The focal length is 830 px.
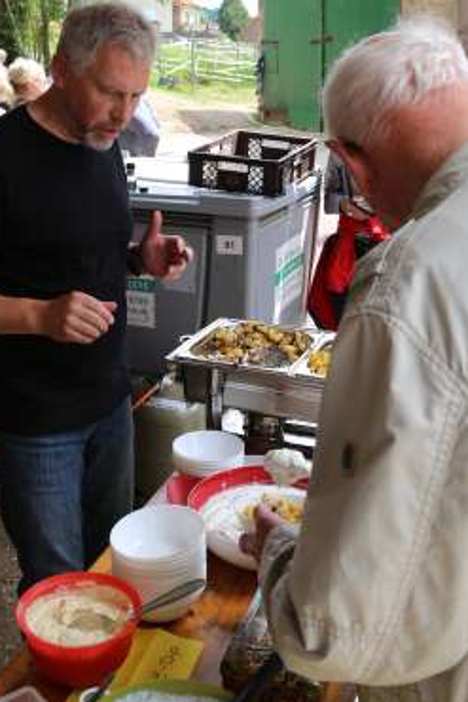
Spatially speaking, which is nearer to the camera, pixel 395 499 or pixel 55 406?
pixel 395 499

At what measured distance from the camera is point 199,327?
403cm

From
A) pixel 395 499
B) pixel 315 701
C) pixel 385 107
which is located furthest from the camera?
pixel 315 701

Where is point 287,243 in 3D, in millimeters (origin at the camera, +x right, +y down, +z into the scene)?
(277, -563, 4372)

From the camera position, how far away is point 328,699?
58.3 inches

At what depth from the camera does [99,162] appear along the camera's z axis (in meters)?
2.12

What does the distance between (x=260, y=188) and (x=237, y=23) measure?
5174 centimetres

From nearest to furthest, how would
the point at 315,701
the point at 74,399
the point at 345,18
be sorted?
the point at 315,701
the point at 74,399
the point at 345,18

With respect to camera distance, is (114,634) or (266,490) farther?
(266,490)

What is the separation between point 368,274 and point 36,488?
1438mm

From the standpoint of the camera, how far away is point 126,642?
57.9 inches

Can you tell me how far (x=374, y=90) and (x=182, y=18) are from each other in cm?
5591

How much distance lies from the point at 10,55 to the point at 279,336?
21509 millimetres

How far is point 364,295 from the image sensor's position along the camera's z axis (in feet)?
3.04

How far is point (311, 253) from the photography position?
497 centimetres

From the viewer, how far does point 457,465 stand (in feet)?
2.87

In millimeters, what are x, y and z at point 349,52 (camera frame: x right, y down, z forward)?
(165, -426, 1186)

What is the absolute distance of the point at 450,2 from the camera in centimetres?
1170

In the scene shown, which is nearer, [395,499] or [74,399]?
[395,499]

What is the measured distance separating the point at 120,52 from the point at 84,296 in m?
0.59

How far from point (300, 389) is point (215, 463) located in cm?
67

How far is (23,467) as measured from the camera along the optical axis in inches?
84.0

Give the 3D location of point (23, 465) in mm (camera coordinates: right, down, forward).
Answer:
(-543, 295, 2132)
